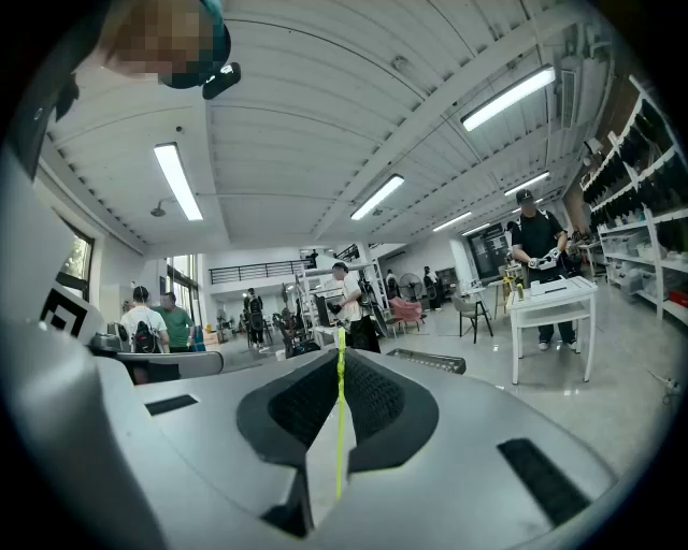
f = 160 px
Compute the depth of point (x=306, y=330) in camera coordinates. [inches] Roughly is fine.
approx. 130 in
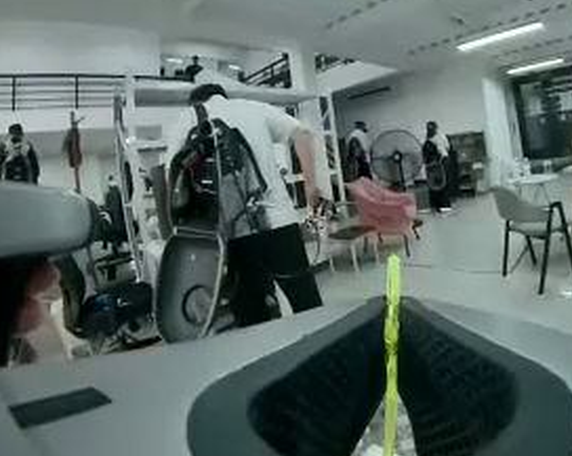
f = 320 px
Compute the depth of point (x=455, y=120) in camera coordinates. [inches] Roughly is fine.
approx. 162 in
